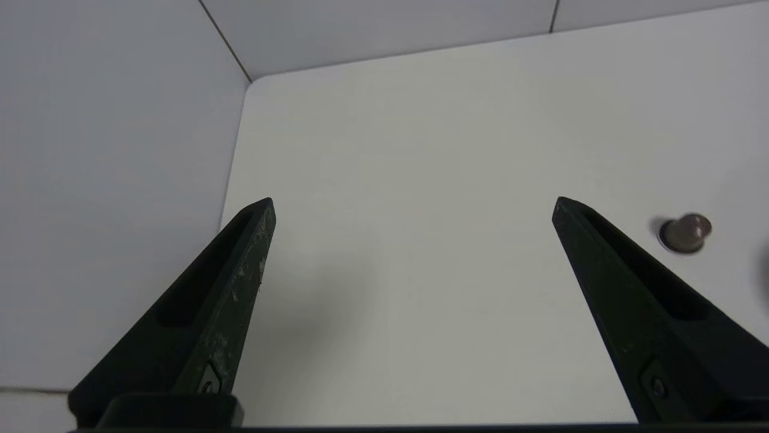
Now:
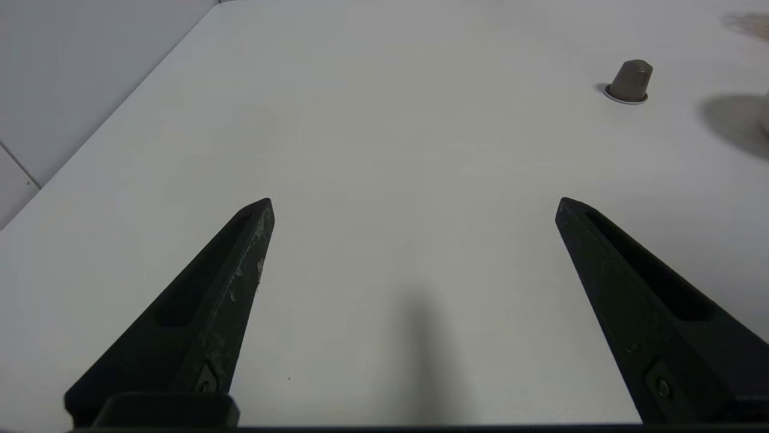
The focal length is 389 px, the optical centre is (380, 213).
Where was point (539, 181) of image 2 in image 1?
[582, 378]
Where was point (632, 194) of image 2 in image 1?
hidden
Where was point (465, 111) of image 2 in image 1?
[512, 274]
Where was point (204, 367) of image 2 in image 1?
on the gripper
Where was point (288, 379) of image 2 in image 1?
out of view
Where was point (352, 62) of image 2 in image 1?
[397, 194]
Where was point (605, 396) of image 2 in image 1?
out of view
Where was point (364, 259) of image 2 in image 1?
out of view
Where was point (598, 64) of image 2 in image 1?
[652, 175]
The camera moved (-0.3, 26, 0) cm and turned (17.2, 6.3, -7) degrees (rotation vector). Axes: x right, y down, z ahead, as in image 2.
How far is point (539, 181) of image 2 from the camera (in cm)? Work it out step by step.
Same point in image 1: (582, 378)
Lens distortion: small
Without the rotation = (582, 378) rotated by (-17.2, -6.3, 7) degrees = (533, 554)
Shift in y = 554 − 181 = 373 px
Pixels from centre = 554 − 213 = 341 px
Depth = (focal length × move down − pixels from centre × move ahead) ÷ shift = (389 × 26 − 341 × 0) ÷ 373 = (10114 − 0) ÷ 373 = 10114 ÷ 373 = 27.1 cm
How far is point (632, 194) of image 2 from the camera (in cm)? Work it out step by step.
Same point in image 1: hidden, so can't triangulate
Depth by eye ≈ 25.8 cm
